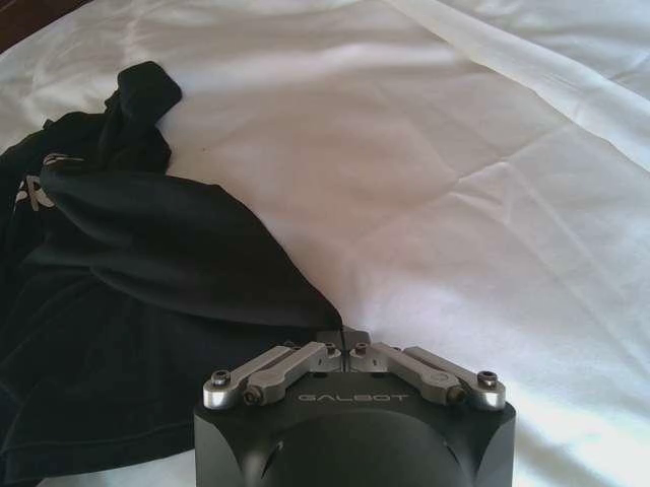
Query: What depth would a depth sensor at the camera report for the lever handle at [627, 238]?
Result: Lever handle not found.
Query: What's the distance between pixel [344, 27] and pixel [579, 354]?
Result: 14.7 inches.
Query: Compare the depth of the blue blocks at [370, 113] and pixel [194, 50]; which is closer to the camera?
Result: Can't see any blue blocks.
